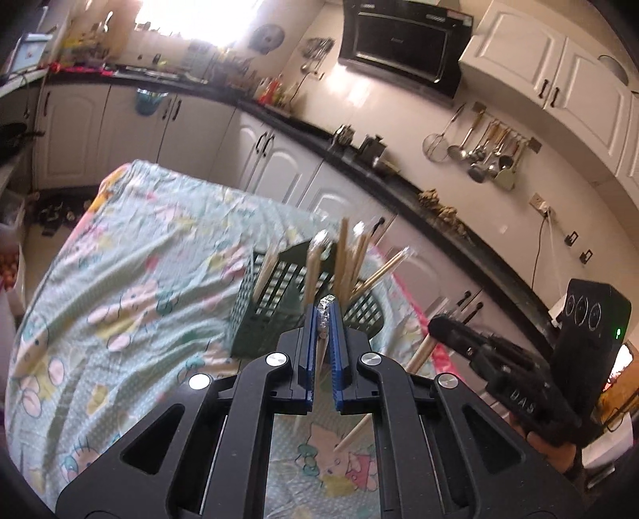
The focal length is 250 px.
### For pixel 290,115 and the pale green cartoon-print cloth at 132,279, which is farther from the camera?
pixel 290,115

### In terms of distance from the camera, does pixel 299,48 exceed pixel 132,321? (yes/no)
yes

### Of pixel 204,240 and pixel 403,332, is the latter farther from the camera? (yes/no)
yes

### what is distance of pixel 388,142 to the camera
1.318 m

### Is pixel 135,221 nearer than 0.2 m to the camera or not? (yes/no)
no

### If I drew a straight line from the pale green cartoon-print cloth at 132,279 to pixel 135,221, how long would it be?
0.144 m

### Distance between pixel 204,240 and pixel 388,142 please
1.268 m

